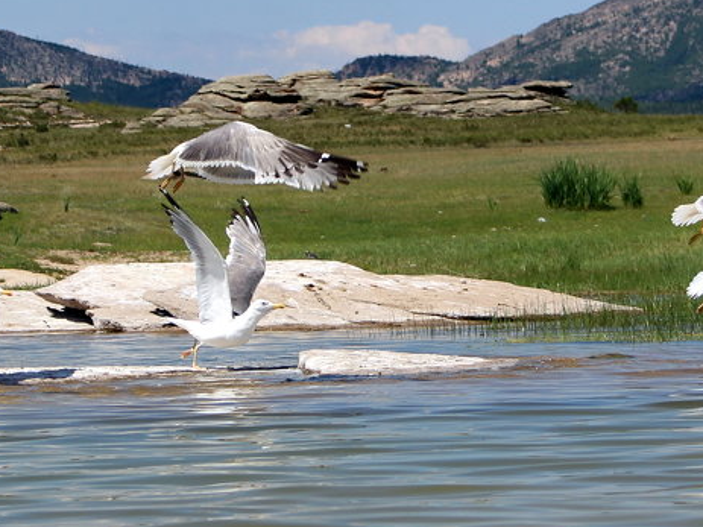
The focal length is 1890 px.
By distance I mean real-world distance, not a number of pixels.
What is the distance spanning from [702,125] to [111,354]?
190 ft

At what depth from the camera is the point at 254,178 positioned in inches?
697

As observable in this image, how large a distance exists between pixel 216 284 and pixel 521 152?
44611mm

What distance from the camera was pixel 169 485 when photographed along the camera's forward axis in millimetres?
10467

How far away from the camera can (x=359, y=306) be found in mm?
21973

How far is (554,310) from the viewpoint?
21.9m

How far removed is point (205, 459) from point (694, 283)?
7.95 metres

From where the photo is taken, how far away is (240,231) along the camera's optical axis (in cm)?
1685

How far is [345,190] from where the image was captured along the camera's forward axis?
1665 inches

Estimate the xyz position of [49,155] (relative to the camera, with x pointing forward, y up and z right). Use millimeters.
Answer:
(63706, 3620, -10088)

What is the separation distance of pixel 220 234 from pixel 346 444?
21.0 meters

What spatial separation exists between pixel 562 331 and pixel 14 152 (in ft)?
157

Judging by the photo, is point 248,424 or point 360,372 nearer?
point 248,424

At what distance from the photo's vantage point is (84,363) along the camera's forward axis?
18.0 meters

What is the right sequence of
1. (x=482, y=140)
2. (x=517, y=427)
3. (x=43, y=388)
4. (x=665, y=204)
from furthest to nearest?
(x=482, y=140)
(x=665, y=204)
(x=43, y=388)
(x=517, y=427)

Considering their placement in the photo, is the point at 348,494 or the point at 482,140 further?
the point at 482,140

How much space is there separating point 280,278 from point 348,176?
507 centimetres

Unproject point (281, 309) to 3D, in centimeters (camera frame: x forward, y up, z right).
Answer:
(2165, -52, -79)

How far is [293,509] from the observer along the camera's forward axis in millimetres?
9599

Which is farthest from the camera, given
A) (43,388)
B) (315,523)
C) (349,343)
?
(349,343)

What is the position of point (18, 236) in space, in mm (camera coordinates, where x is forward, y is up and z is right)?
(32187, 470, -5590)

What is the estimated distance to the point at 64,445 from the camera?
1222cm

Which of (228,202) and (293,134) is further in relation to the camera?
(293,134)
